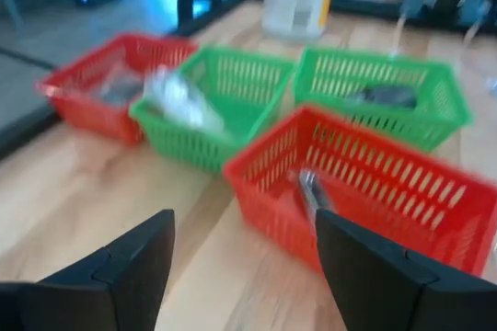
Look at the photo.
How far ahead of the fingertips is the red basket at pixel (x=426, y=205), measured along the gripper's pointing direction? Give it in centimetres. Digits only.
10.7
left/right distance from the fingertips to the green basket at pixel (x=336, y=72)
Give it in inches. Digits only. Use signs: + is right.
+4.9
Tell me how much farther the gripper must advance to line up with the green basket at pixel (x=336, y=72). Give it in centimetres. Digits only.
27.4
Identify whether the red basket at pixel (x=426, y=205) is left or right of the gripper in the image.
right
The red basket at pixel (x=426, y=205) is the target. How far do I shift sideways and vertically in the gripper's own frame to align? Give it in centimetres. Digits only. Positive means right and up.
[+14.6, -4.9]
